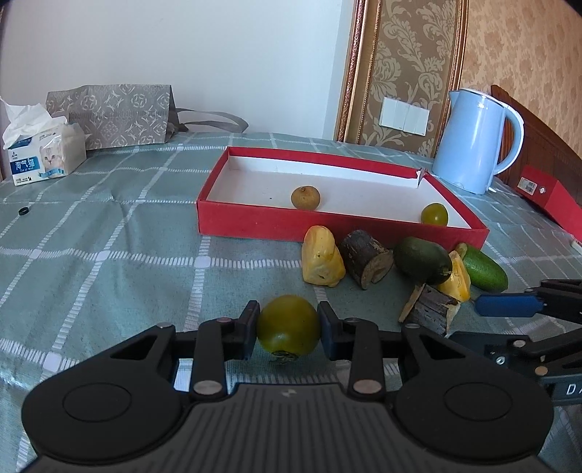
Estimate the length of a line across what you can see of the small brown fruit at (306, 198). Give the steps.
Real span ≈ 3.0 cm
Edge pixels: (290, 198), (320, 198)
Span in the image = 320 − 290 = 30 px
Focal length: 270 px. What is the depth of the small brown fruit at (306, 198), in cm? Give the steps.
Distance = focal length × real span ÷ span in the image = 270 × 3.0 ÷ 30 = 27.0 cm
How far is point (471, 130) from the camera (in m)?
0.465
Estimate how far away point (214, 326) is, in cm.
9.8
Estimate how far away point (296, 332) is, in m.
0.124
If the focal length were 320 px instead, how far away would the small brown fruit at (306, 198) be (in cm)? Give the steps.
Distance = focal length × real span ÷ span in the image = 320 × 3.0 ÷ 30 = 32.0 cm
